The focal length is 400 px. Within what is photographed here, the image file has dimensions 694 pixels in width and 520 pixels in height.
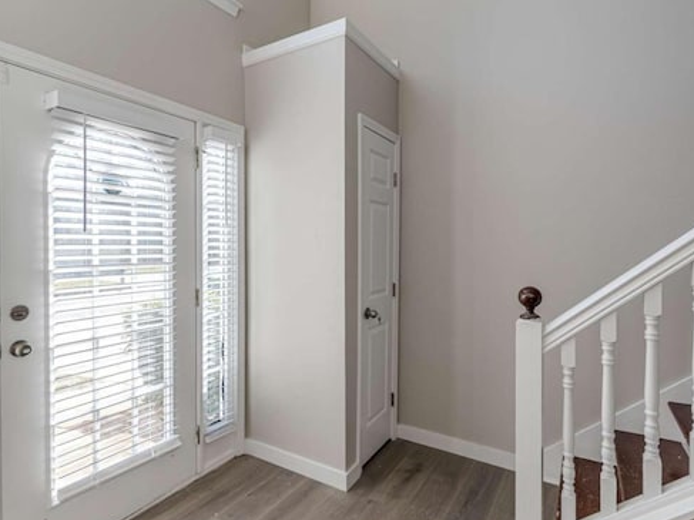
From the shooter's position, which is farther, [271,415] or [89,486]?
[271,415]

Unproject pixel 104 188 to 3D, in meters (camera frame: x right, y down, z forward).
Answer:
(-1.11, -0.33, 1.80)

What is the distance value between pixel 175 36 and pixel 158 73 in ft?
0.87

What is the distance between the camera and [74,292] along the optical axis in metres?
1.73

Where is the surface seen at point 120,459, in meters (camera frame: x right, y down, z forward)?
(-1.09, 0.95, 1.94)

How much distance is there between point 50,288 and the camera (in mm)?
1653

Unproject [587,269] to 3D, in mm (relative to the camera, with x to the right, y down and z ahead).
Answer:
(1366, 53, 2338)

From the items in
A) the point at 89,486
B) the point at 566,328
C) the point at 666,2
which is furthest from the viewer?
the point at 666,2

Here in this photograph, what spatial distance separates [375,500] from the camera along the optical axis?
7.27 ft

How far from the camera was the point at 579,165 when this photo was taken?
233cm

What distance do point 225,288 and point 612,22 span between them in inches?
106

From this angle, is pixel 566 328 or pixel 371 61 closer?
pixel 566 328

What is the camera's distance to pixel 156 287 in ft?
6.72

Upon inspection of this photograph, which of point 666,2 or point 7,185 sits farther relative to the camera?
point 666,2

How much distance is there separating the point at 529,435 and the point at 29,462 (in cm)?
196

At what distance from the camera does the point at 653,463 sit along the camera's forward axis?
4.58ft

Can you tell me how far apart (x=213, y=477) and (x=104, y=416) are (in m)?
0.82

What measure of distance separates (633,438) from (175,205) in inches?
105

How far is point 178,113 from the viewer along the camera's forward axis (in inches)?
83.6

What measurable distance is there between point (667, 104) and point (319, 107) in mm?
1850

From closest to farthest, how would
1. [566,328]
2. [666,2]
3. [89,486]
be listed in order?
[566,328] → [89,486] → [666,2]

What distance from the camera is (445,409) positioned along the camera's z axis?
9.04ft

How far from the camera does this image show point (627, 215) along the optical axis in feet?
7.35
